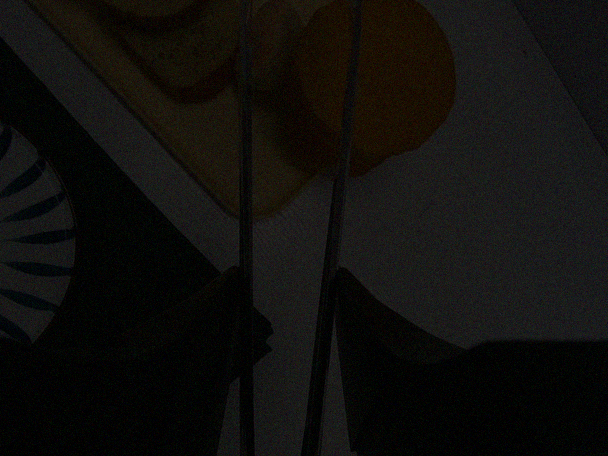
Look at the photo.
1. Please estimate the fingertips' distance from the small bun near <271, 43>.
~18.3 centimetres
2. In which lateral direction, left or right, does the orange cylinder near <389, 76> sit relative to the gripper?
right
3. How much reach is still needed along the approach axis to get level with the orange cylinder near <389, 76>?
~15.6 centimetres
